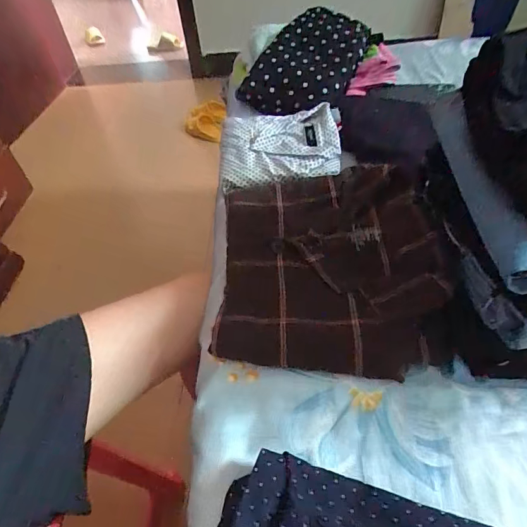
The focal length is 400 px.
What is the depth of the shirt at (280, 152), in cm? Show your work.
Opposite edges: (220, 148), (341, 148)
Physical size ~ 20.3 cm
Size in the image = 341 - 220 = 121 px
Distance from the camera = focal length * physical size / size in the image = 400 * 20.3 / 121 = 67.1 cm
